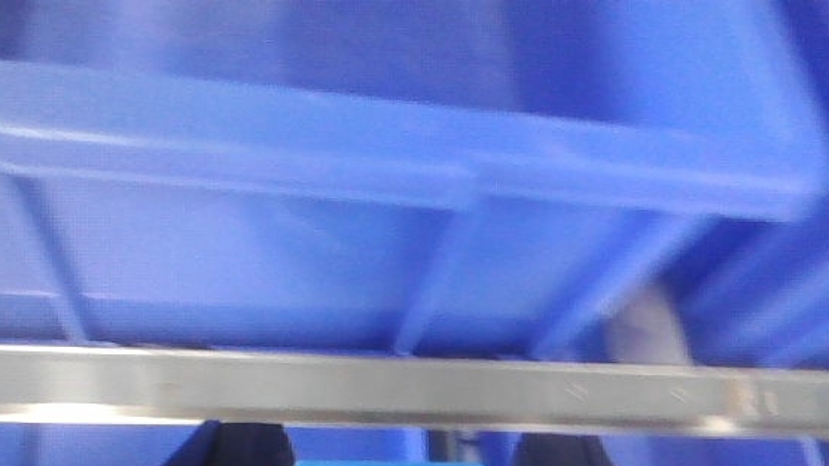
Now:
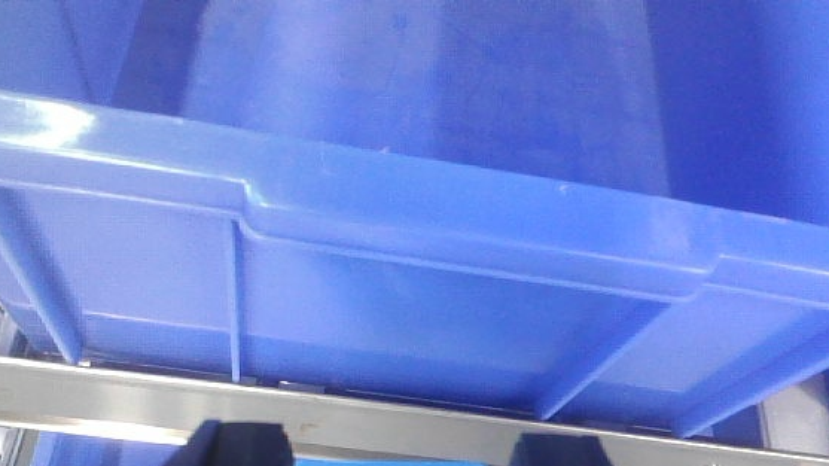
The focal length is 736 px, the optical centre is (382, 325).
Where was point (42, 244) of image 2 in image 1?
out of view
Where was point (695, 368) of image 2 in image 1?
[525, 285]
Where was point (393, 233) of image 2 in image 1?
[143, 152]
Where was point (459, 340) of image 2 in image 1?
[289, 277]
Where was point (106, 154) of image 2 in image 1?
out of view
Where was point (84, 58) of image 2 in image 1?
out of view
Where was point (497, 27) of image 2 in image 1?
out of view
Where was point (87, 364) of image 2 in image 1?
out of view
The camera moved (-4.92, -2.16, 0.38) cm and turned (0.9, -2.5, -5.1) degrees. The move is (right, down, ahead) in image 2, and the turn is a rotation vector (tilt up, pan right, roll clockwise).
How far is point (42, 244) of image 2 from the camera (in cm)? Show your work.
Match in image 1: out of view, so can't triangulate
Estimated depth ≈ 23.5 cm
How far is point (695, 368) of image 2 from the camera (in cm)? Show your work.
Match in image 1: (525, 285)
Lens distortion: small
Without the rotation = (525, 285) rotated by (-0.9, 2.5, 5.1) degrees = (561, 311)
Shift in x = 561 - 695 = -134 px
Pixels from centre = 561 - 382 = 179 px
Depth = (focal length · move right - pixels from centre · move ahead) / shift = (736 · (-4.92) - 179 · 0.38) / (-134) = (-3621.12 - 68.02) / (-134) = -3689.14 / (-134) = 27.5 cm
